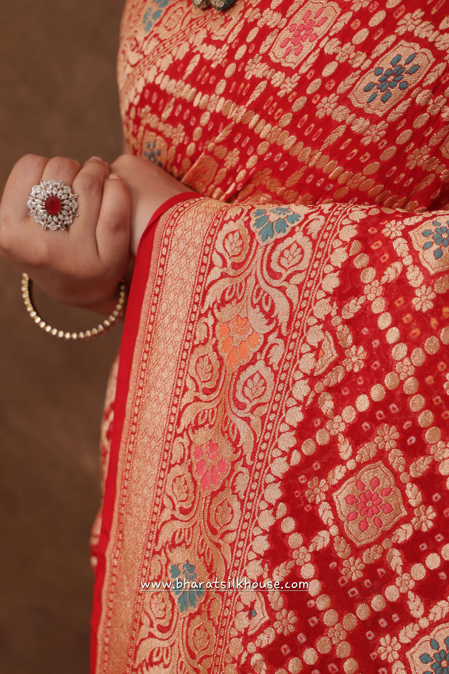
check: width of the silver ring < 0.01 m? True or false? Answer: False.
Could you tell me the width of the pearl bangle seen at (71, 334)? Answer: 0.062 m.
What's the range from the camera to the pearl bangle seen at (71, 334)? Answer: 0.432 m.
